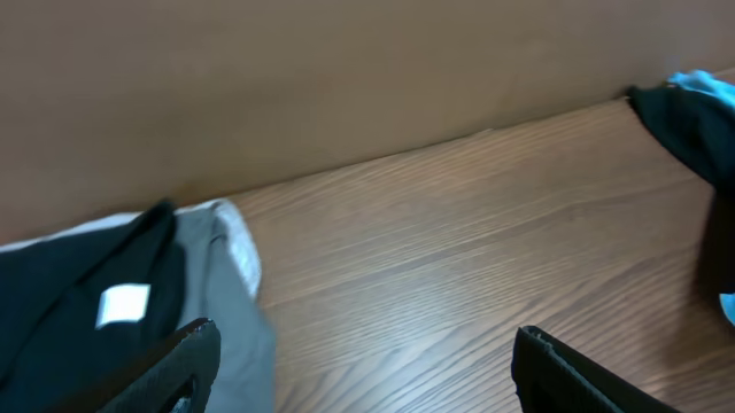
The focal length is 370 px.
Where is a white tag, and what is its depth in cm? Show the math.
Pixel: (123, 299)
Edges: (99, 308), (147, 299)
Size in the image = √((147 - 99)² + (308 - 299)²) = 49 px
Real size ≈ 3.4 cm
Distance from the camera = focal length × real size / size in the image = 370 × 3.4 / 49 = 25.7 cm
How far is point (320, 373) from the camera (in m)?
0.40
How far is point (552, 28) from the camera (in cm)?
45.1
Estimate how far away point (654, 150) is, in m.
0.58
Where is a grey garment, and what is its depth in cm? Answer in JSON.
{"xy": [218, 299], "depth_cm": 34.7}
